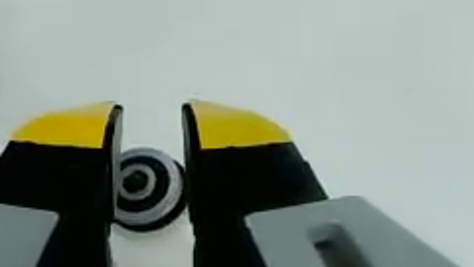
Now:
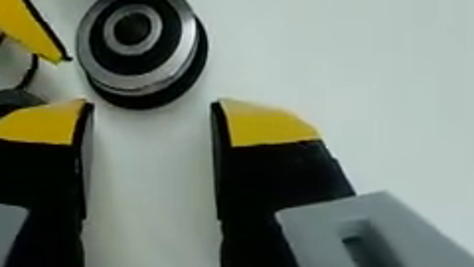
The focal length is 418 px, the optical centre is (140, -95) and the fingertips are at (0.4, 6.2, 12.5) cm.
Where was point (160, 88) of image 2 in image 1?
[158, 217]
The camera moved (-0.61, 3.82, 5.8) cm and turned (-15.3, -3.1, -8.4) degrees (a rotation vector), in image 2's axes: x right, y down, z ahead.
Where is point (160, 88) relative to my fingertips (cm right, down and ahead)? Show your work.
In image 1: (158, 217)
Lens distortion: too large to triangulate
Depth by eye ≈ 12.0 cm
Right of the camera ≈ 0.6 cm
Down from the camera ≈ 5.6 cm
Offset = (right, down, depth) - fingertips = (0.6, 5.6, 12.0) - (0.4, 6.2, 12.5) = (0.2, -0.6, -0.5) cm
Is that point where the fingertips would close? yes
